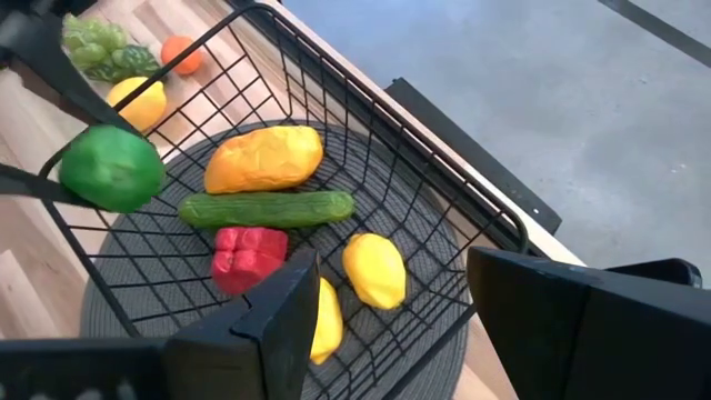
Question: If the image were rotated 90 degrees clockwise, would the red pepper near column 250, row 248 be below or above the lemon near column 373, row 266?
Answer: Above

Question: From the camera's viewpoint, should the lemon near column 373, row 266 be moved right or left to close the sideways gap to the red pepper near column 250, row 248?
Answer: Left

